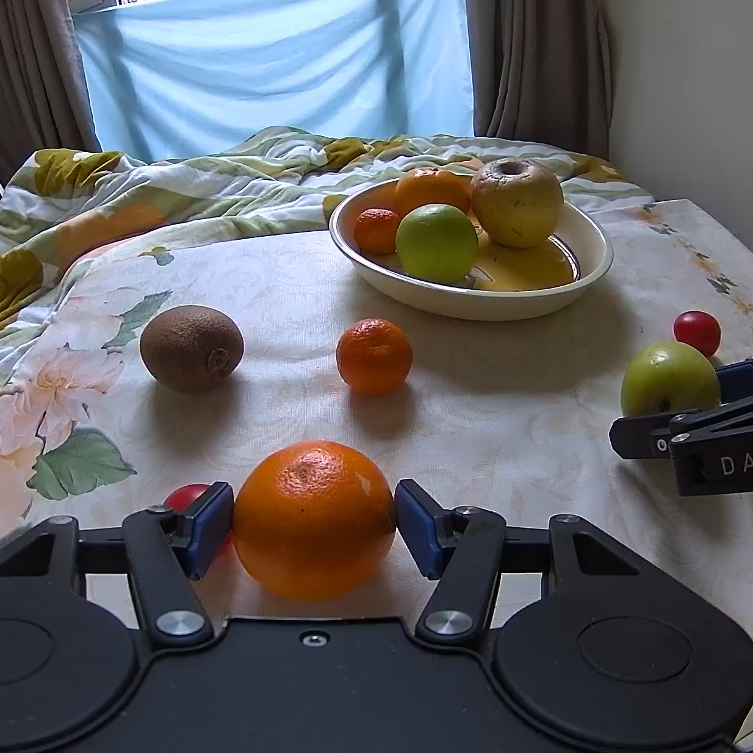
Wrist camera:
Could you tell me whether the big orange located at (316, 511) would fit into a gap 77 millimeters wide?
Yes

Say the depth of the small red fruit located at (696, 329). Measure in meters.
0.204

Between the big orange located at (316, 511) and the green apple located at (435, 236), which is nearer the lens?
big orange

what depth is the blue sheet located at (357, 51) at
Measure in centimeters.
117.3

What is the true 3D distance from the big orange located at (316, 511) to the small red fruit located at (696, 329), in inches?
10.1

